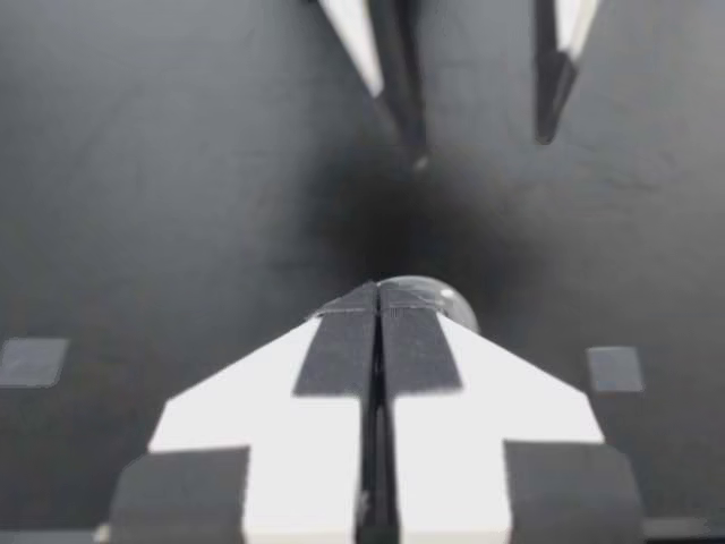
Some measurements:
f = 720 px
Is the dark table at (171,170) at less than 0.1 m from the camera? No.
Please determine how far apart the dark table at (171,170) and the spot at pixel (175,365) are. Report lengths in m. Around 0.095 m, point to point.
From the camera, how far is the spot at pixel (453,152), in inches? Depth: 12.9 in.
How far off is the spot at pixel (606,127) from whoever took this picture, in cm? Maybe 33.9 cm.
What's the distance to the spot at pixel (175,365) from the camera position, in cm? About 26.7 cm from the camera.
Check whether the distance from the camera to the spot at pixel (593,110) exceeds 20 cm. Yes.
